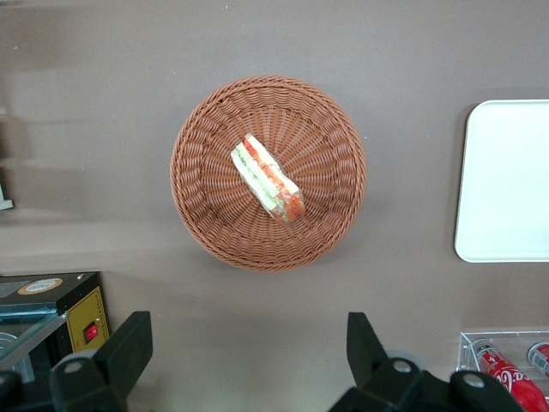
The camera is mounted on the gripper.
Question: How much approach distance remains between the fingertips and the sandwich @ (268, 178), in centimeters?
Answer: 29.7 cm

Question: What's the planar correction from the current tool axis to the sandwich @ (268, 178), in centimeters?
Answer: Right by 0.2 cm, then up by 4.7 cm

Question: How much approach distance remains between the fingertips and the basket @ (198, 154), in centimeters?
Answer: 38.3 cm

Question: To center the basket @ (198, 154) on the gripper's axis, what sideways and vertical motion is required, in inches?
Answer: Left by 4.3 in, then up by 3.1 in

